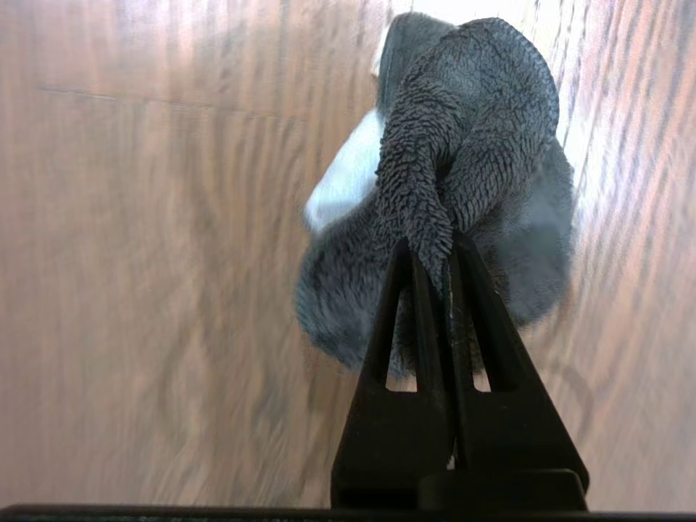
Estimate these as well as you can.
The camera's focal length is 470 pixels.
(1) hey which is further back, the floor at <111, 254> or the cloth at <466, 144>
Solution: The floor.
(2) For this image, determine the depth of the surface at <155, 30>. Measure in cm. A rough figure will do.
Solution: 22 cm.
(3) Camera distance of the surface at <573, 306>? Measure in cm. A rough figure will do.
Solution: 23 cm.
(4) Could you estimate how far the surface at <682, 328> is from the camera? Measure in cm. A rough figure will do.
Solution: 22 cm.
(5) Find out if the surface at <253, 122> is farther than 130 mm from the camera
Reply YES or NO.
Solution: YES.
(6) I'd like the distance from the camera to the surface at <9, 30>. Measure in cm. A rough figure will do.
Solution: 23 cm.
